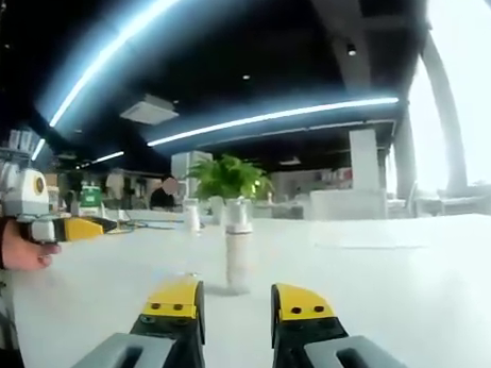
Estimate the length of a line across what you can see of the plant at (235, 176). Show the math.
Real size ≈ 31.7 cm
Endpoints: (195, 178), (266, 175)
Apparent size = √((266 - 195)² + (178 - 175)²) = 71 px
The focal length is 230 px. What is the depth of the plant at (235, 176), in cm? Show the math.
Depth = focal length · real size / apparent size = 230 · 31.7 / 71 = 102.7 cm
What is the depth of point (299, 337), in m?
0.063
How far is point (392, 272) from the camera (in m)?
0.284
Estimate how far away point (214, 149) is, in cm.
577.5
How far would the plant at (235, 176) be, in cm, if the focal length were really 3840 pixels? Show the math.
Depth = focal length · real size / apparent size = 3840 · 31.7 / 71 = 1714.5 cm
